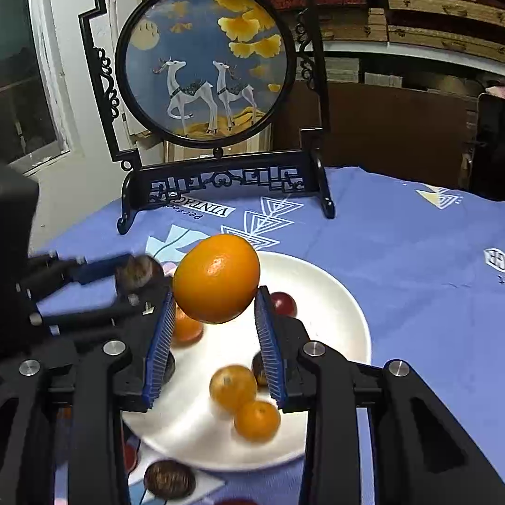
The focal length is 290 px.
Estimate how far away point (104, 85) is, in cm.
46.4
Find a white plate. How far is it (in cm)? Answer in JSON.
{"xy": [183, 425], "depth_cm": 20.6}
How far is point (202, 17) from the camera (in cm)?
38.3
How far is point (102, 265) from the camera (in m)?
0.213
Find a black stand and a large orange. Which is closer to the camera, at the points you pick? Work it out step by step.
Black stand: at (290, 171), depth ≈ 51.3 cm
Large orange: at (214, 283), depth ≈ 10.7 cm
Depths: 10.7 < 51.3
Closer: large orange
